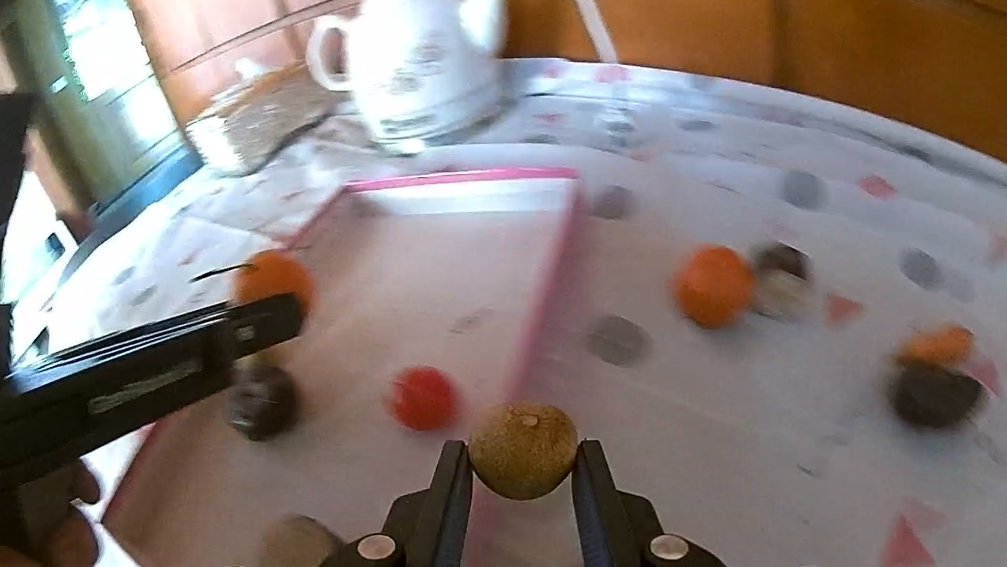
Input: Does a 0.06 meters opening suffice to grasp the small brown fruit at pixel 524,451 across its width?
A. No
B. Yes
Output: B. Yes
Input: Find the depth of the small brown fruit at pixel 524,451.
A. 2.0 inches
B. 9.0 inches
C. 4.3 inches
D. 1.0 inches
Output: C. 4.3 inches
